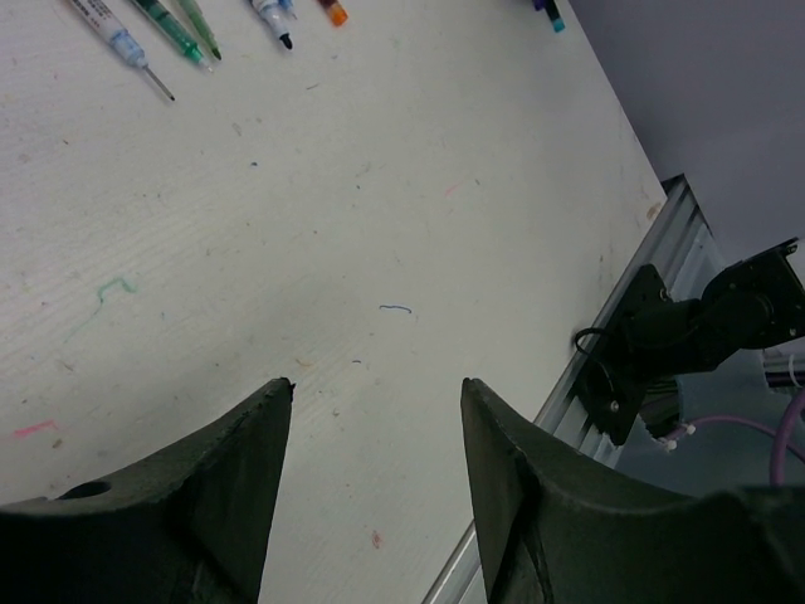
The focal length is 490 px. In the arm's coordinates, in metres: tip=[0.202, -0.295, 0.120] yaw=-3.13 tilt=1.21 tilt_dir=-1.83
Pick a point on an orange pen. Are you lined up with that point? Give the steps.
Orange pen: at (340, 22)
Going straight down, the gripper lands at: (254, 408)
Offset right in the picture ≈ 0.033 m
Offset up in the picture ≈ 0.248 m
Picture right, in the arm's axes = (cos(yaw), sin(yaw)) = (cos(-3.13), sin(-3.13)) = (-1.000, -0.012)
Picture up, in the arm's axes = (-sin(yaw), cos(yaw)) = (0.012, -1.000)
Move = offset right · picture right + offset up · picture up = 0.033 · (-1.000, -0.012) + 0.248 · (0.012, -1.000) = (-0.030, -0.248) m
Goal = tip + move = (0.202, -0.295) + (-0.030, -0.248) = (0.172, -0.543) m
Distance to move = √((-0.030)² + (-0.248)²) = 0.250 m
Lined up (within 0.02 m)? 0.250 ≥ 0.02, so no
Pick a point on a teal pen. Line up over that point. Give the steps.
Teal pen: at (169, 30)
Going straight down, the gripper lands at: (254, 408)
Offset right in the picture ≈ -0.063 m
Offset up in the picture ≈ 0.182 m
Picture right, in the arm's axes = (cos(yaw), sin(yaw)) = (cos(-3.13), sin(-3.13)) = (-1.000, -0.012)
Picture up, in the arm's axes = (-sin(yaw), cos(yaw)) = (0.012, -1.000)
Move = offset right · picture right + offset up · picture up = -0.063 · (-1.000, -0.012) + 0.182 · (0.012, -1.000) = (0.065, -0.181) m
Goal = tip + move = (0.202, -0.295) + (0.065, -0.181) = (0.267, -0.476) m
Distance to move = √(0.065² + (-0.181)²) = 0.192 m
Already lined up (within 0.02 m)? 0.192 ≥ 0.02, so no
